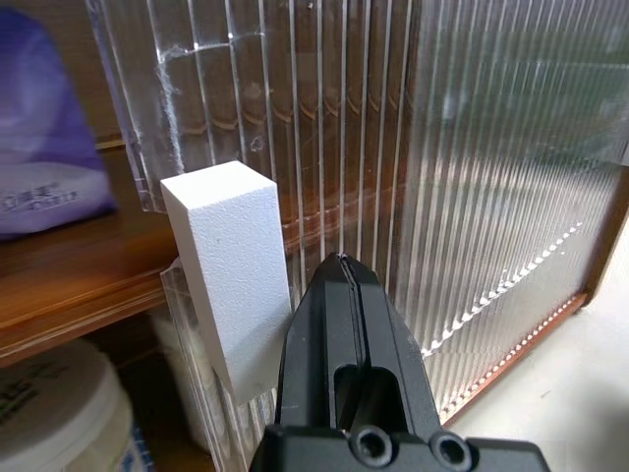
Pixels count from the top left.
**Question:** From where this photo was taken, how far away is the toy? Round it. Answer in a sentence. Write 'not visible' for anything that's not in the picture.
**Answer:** not visible

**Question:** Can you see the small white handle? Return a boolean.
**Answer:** True

